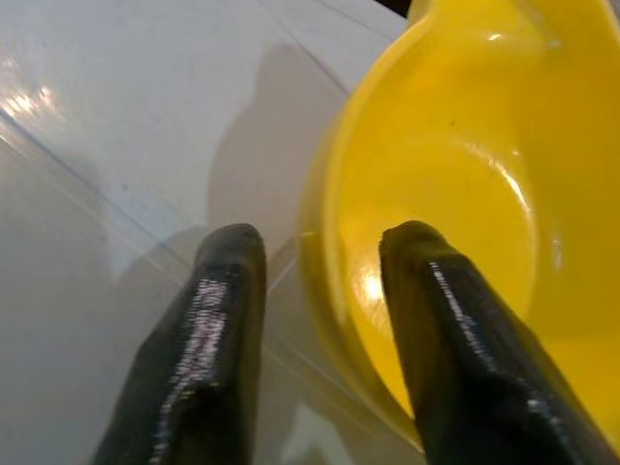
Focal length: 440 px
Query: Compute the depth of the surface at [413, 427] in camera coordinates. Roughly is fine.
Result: About 8 cm.
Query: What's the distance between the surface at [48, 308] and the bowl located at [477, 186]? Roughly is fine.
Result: About 14 cm.
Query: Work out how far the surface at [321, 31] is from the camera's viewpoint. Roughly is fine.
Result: About 17 cm.
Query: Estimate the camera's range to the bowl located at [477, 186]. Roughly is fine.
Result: About 16 cm.
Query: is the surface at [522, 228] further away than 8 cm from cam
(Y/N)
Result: Y.
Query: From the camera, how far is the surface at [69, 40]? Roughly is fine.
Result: About 12 cm.
